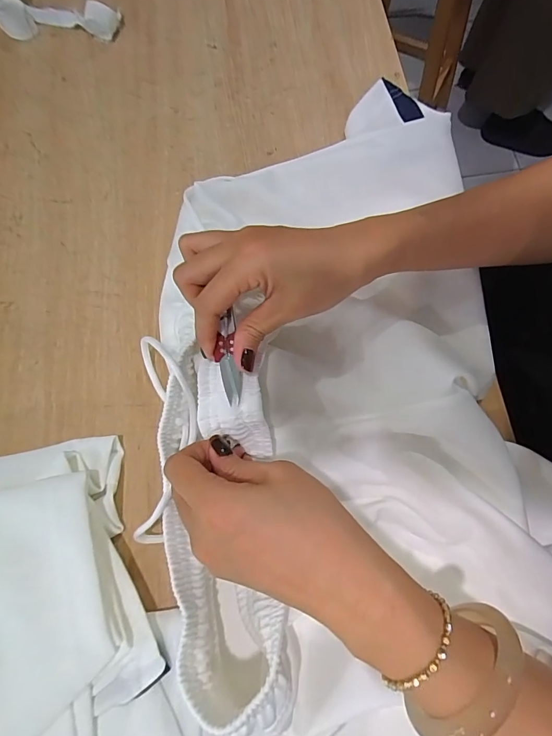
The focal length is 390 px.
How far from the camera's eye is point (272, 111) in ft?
1.331

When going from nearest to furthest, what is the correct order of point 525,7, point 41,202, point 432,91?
point 41,202, point 525,7, point 432,91

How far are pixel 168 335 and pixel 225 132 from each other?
0.231 meters

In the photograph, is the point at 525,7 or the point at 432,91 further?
the point at 432,91

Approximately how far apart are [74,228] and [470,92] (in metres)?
1.331

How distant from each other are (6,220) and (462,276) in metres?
0.425

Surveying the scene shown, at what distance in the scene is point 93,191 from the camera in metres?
0.393

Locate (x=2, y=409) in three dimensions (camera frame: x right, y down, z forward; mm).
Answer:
(-224, 33, 350)

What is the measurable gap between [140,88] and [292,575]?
1.571 feet

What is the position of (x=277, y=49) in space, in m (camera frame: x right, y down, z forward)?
(0.004, -0.358, 0.421)

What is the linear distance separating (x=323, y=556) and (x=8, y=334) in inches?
12.98

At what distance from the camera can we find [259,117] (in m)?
0.404

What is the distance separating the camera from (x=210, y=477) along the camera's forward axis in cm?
22.5

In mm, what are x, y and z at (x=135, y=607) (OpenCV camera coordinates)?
(-95, 164, 291)

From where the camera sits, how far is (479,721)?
18.0 centimetres

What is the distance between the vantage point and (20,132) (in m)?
0.414

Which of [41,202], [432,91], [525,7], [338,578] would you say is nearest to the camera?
[338,578]

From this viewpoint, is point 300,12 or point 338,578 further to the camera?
point 300,12

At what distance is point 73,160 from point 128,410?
0.262 m

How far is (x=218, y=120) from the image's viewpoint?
1.321 feet

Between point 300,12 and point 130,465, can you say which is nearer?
point 130,465

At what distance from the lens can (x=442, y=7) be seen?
885mm

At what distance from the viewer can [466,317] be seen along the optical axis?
12.82 inches
